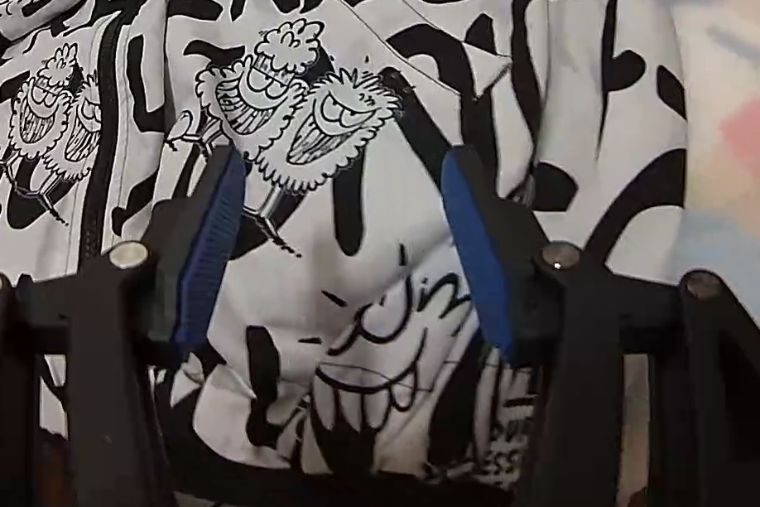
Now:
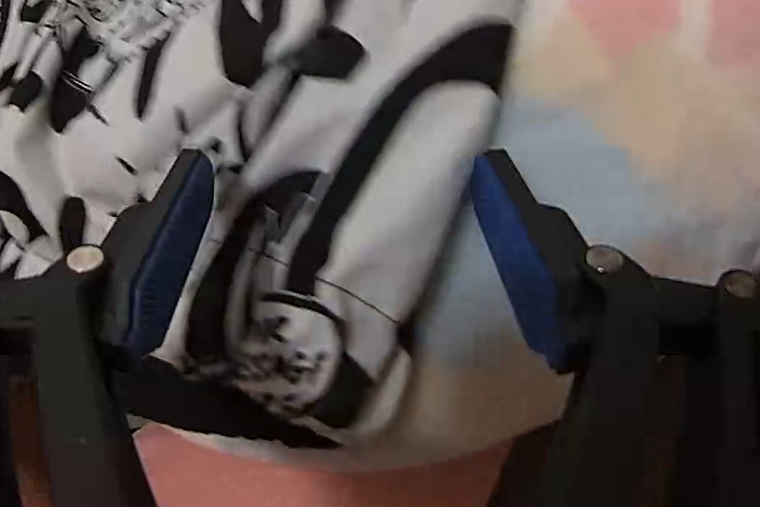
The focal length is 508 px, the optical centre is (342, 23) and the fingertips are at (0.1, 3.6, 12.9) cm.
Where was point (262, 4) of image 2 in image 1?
[462, 134]
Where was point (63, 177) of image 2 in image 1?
[239, 306]
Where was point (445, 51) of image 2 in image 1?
[644, 182]
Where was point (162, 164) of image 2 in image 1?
[379, 295]
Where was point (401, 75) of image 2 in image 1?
[612, 205]
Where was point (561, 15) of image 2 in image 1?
[717, 139]
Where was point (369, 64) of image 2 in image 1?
[581, 196]
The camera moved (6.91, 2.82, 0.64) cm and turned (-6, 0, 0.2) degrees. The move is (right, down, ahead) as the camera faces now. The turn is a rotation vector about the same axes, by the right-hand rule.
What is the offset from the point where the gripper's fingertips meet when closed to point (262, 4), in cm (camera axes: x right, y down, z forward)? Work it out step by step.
In image 1: (462, 134)
Lens distortion: small
Without the rotation = (462, 134) rotated by (6, 0, -0.2) degrees = (460, 79)
Disparity in x = 460 - 262 = 198 px
Pixels from centre = 460 - 342 = 118 px
Depth = (focal length × move right - pixels from centre × move ahead) / disparity = (508 × 6.91 - 118 × 0.64) / 198 = (3510.28 - 75.52) / 198 = 3434.76 / 198 = 17.3 cm
Right of the camera = (x - centre x) × depth / focal length = (262 - 342) × 17.3 / 508 = -2.7 cm
Down from the camera = (y - centre y) × depth / focal length = (4 - 23) × 17.3 / 508 = -0.6 cm
From the fingertips = (right, down, depth) - fingertips = (-2.7, -0.6, 17.3) - (0.1, 3.6, 12.9) = (-2.8, -4.2, 4.4) cm
Would the fingertips close on that exact spot? no
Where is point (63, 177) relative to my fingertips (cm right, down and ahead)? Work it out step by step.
In image 1: (239, 306)
Lens distortion: too large to triangulate
Depth ≈ 16.5 cm
Right of the camera ≈ -10.6 cm
Down from the camera ≈ 5.8 cm
From the fingertips = (right, down, depth) - fingertips = (-10.6, 5.8, 16.5) - (0.1, 3.6, 12.9) = (-10.7, 2.2, 3.6) cm
Would the fingertips close on that exact spot? no
